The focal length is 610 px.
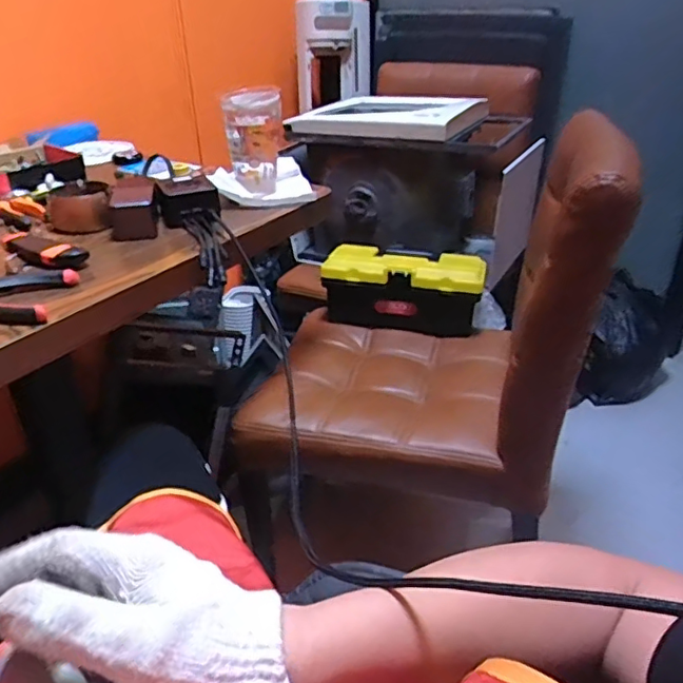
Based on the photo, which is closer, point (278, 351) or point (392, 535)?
point (392, 535)

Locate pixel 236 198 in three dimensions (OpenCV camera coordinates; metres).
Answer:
(-0.148, -0.202, 0.862)

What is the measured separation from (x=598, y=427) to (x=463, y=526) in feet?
2.720

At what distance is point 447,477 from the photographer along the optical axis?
874 millimetres

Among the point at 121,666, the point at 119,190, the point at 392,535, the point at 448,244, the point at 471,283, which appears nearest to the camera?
the point at 121,666

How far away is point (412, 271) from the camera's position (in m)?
1.077

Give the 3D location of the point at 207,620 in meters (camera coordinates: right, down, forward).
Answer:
(-0.062, 0.129, 0.282)

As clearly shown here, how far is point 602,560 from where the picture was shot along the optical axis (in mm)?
389

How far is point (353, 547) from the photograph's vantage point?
3.012 ft

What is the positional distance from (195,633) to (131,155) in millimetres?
1001

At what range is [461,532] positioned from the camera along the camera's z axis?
0.890m

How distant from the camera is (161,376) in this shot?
120.7 cm

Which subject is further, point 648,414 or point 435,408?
point 648,414

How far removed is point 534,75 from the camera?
3.801 ft

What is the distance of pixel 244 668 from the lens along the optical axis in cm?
27.9

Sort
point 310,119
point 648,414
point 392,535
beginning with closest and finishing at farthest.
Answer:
point 392,535, point 310,119, point 648,414

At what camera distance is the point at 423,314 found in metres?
1.095

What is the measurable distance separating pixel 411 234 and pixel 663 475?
3.009 ft

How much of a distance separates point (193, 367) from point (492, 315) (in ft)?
2.035

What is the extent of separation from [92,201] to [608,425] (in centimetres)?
133.6

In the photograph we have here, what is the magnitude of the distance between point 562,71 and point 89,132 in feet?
3.974

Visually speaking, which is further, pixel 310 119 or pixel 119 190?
pixel 310 119

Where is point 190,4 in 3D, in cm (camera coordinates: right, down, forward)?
(-44.1, -98.1, 177.6)
